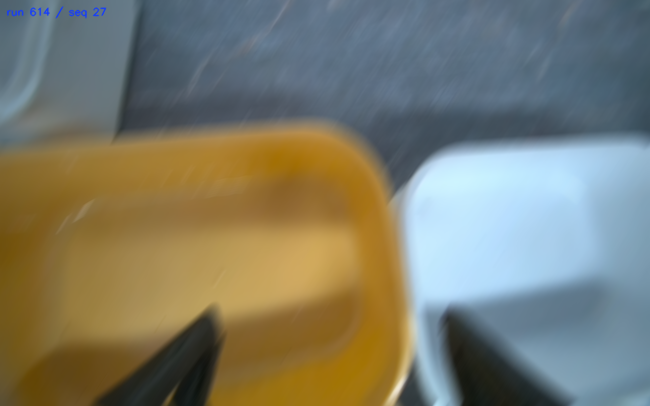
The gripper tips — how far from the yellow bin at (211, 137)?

10.9 centimetres in a straight line.

